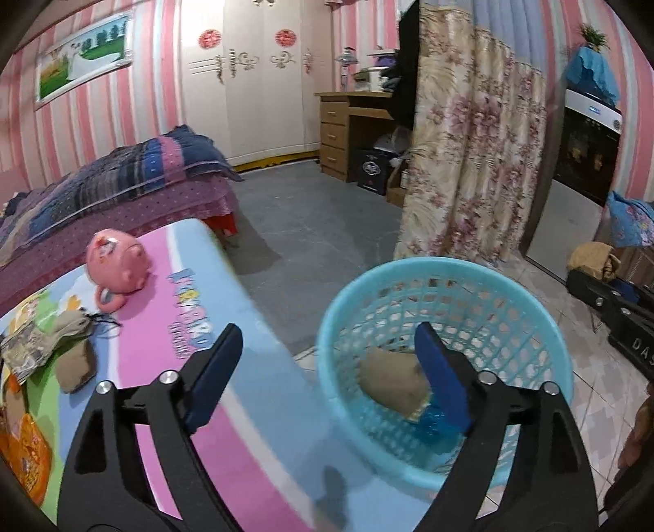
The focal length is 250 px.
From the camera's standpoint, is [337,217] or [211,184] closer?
[211,184]

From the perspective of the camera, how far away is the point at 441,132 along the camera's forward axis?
51.5cm

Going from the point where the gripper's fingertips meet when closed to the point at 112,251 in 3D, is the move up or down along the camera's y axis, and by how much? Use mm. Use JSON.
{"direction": "up", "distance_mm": 45}

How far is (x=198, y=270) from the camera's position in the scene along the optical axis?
0.28 meters

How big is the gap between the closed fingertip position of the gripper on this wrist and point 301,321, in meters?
0.75

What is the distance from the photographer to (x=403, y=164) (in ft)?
5.04

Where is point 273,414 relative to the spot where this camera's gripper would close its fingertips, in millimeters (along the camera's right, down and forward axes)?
(-39, 76, 25)

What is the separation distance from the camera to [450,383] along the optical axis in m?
0.07

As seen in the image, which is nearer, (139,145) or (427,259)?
(427,259)

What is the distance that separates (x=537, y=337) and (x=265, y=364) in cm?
28.1

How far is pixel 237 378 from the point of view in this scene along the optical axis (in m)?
0.18

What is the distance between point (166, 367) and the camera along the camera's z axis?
0.570 feet

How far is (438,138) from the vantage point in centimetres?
52.7

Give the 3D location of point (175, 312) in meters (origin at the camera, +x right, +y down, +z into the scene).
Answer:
(-0.156, 0.054, 0.225)

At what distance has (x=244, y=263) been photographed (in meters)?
1.11

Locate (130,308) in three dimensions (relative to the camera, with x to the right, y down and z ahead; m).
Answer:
(-0.229, 0.056, 0.225)

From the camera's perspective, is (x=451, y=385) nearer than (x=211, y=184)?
Yes

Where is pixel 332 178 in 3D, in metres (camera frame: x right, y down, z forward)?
(0.047, -0.693, 2.060)

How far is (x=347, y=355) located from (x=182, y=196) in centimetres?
92.9

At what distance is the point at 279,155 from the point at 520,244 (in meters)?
2.26

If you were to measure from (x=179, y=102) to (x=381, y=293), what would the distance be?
9.661 feet

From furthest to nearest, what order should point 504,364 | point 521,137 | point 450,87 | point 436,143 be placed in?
point 521,137, point 436,143, point 450,87, point 504,364

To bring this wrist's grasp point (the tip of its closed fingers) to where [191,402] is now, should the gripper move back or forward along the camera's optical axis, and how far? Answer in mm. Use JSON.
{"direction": "back", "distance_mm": 69}

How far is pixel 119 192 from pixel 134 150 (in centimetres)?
70.9

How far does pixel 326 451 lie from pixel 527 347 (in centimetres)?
24.2

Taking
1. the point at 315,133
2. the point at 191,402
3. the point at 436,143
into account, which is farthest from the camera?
the point at 315,133

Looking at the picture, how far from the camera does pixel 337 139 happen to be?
1.84 meters
